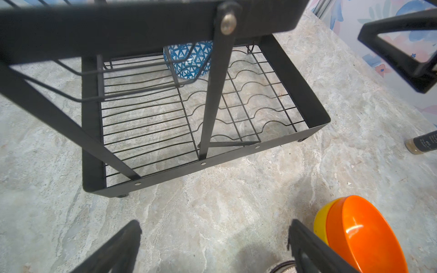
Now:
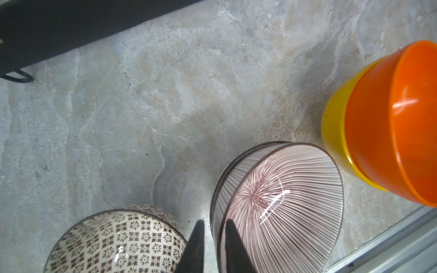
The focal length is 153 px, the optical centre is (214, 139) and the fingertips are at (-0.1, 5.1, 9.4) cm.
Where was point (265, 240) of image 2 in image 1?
out of view
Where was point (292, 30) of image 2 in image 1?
[284, 170]
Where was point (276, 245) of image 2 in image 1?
out of view
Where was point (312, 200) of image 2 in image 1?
out of view
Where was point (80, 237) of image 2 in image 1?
out of view
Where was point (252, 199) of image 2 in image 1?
out of view
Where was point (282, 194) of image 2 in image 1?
out of view
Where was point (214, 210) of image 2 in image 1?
out of view
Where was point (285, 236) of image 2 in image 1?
out of view
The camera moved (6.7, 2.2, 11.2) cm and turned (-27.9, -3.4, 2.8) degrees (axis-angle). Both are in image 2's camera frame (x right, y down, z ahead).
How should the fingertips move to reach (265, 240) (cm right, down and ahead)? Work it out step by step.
Match in image 1: out of view, so can't triangulate
Depth by eye ≈ 13.1 cm
Right of the camera ≈ 4.3 cm
Down from the camera ≈ 8.0 cm
Offset = (right, down, depth) - fingertips = (4.3, 8.0, 13.1) - (-0.1, 5.1, 9.4) = (4.4, 2.9, 3.7) cm
Between the fingers? no
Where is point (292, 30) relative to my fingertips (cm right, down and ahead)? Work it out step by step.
Match in image 1: (284, 170)
Lens distortion: small, but non-square pixels can throw off triangulation
Depth by eye ≈ 18.2 cm
Right of the camera ≈ 9.3 cm
Down from the camera ≈ -12.2 cm
Offset = (right, down, depth) - fingertips = (9.3, -12.2, 18.2) - (-0.1, 5.1, 9.4) = (9.4, -17.3, 8.8) cm
Between the fingers? no
